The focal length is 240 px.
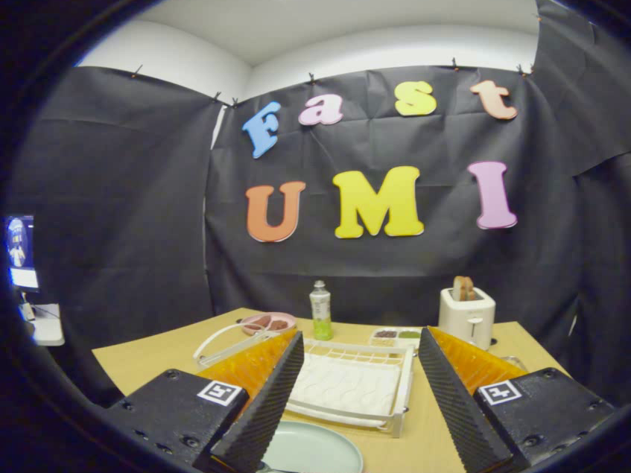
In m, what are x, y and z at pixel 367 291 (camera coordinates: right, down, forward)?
(0.195, 0.243, 0.884)

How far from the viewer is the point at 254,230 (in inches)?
43.18

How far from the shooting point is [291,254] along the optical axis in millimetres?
1017

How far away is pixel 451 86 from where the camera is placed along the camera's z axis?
2.663ft

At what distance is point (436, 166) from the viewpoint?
2.730 ft

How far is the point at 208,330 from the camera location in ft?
2.364

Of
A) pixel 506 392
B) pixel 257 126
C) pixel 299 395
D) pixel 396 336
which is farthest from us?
pixel 257 126

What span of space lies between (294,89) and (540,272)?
1.615m

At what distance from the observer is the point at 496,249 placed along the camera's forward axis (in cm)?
71.0

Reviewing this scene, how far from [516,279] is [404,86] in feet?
3.772

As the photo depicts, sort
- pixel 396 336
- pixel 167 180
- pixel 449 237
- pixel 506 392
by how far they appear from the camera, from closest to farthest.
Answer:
pixel 506 392 → pixel 396 336 → pixel 449 237 → pixel 167 180

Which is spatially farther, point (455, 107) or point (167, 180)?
point (167, 180)

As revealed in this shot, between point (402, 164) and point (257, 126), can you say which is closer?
point (402, 164)

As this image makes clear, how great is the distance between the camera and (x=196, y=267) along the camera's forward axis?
110.1 cm

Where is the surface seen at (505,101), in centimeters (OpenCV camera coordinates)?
(85.6, -77.6, 68.8)

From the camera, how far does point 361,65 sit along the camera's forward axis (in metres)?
1.024

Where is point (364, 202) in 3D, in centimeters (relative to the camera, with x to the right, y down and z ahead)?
(19.2, -15.3, 92.8)

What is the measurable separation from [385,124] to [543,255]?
3.069 ft

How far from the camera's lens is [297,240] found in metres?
1.014

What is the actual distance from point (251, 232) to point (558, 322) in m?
1.477

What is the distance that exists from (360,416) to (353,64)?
1.674 meters

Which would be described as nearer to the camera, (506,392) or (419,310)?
(506,392)

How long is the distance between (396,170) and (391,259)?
40.8 centimetres
